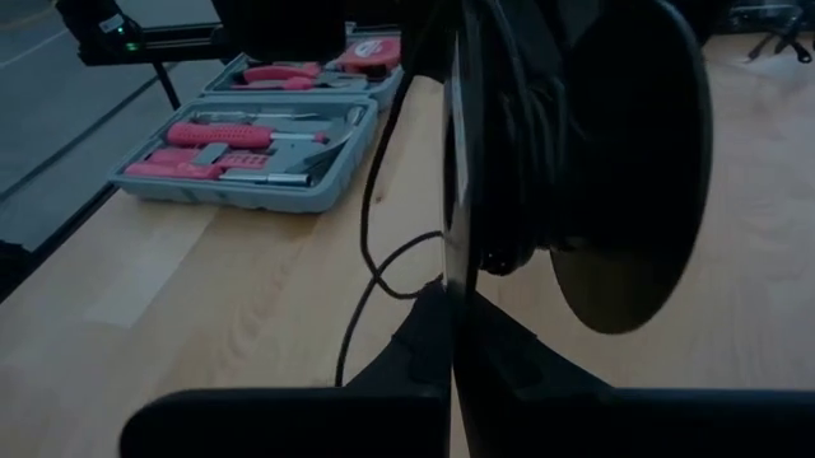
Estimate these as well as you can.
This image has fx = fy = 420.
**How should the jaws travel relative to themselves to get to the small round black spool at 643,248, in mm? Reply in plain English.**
The three-part move needed to put the fingertips on the small round black spool at 643,248 is 33 mm to the right, 26 mm up and 25 mm back.

